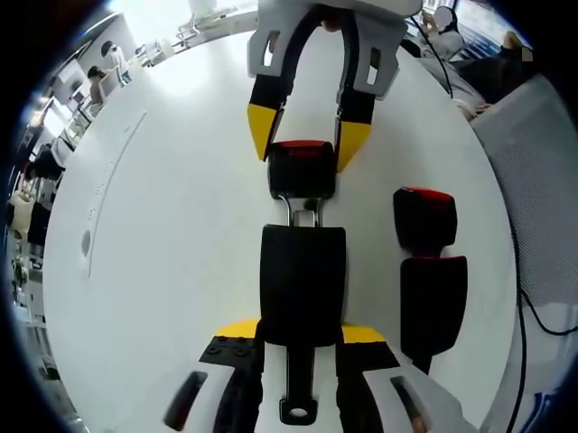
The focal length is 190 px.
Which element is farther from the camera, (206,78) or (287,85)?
(206,78)

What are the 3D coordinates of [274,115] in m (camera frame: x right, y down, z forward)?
(-0.017, -0.081, 0.117)

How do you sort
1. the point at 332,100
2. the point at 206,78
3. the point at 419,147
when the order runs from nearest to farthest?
the point at 419,147, the point at 332,100, the point at 206,78

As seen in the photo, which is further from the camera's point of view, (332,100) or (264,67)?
(332,100)

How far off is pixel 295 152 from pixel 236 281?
0.107 meters

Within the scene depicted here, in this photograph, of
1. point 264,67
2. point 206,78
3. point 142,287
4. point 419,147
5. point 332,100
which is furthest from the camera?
point 206,78

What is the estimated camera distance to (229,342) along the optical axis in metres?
0.074

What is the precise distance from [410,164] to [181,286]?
9.33 inches

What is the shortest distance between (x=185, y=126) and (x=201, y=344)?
9.52 inches

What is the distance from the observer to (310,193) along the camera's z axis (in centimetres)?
13.9

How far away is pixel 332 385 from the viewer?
10.8 cm

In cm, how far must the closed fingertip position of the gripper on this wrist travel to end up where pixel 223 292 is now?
6.3

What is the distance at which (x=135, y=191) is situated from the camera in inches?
6.46

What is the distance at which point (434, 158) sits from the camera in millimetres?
159

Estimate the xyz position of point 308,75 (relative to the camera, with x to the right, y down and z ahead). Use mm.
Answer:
(15, -218, 204)

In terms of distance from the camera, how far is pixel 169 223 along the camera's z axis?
0.150 meters

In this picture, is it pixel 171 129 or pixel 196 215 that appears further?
pixel 171 129

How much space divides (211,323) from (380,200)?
0.550 ft

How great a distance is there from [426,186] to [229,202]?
181 millimetres

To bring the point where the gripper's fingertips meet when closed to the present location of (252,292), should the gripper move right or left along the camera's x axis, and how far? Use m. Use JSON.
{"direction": "left", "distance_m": 0.036}

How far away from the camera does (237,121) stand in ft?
0.590

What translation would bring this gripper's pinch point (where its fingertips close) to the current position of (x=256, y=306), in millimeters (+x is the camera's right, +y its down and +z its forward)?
(-34, -3, 13)

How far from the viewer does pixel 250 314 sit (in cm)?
12.7

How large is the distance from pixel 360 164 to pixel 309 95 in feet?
0.383

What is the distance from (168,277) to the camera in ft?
0.445

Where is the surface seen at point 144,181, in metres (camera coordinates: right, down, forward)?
(-0.182, -0.057, 0.167)

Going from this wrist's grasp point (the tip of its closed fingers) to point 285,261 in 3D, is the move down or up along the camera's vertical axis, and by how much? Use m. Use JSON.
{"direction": "up", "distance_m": 0.042}
